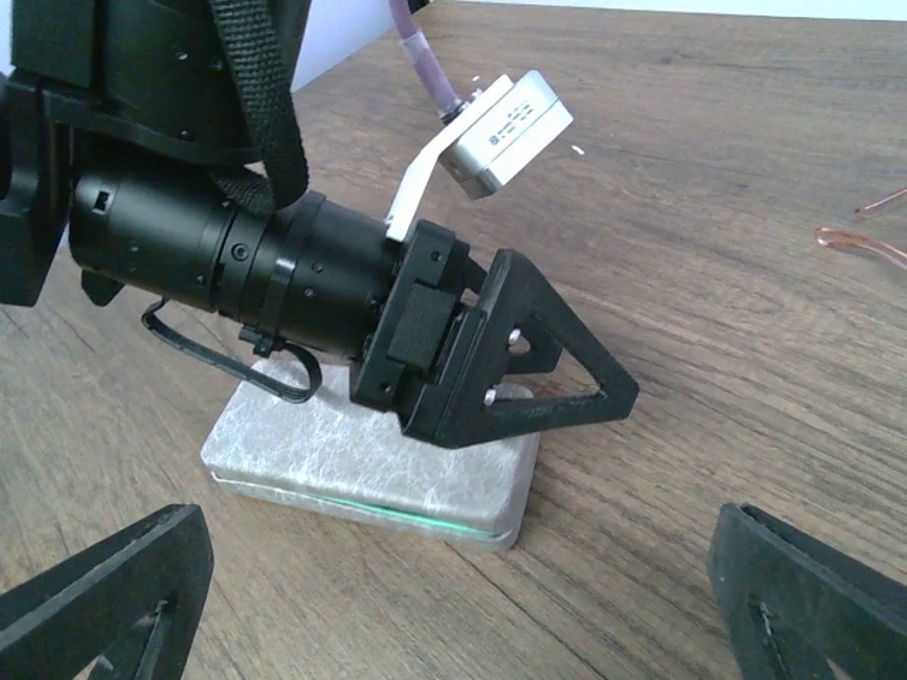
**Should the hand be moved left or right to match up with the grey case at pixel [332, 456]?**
left

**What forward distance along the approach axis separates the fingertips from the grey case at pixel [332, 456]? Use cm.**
13.3cm

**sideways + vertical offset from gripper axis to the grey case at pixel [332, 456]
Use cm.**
left 5.7cm, down 8.3cm

